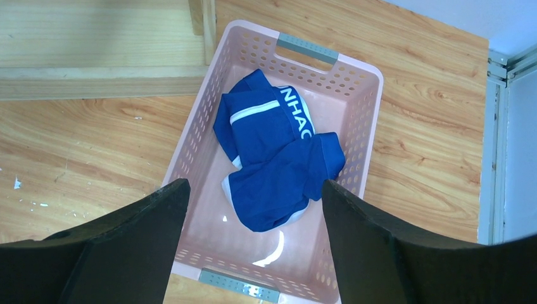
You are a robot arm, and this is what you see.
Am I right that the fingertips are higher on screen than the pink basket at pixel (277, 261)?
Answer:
Yes.
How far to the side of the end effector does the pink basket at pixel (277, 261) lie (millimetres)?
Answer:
20 mm to the right to line up with the pink basket at pixel (277, 261).
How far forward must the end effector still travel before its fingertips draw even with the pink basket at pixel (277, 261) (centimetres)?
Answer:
3.6 cm in the pointing direction.
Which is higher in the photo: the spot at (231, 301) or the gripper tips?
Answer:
In the photo, the gripper tips appear higher than the spot at (231, 301).
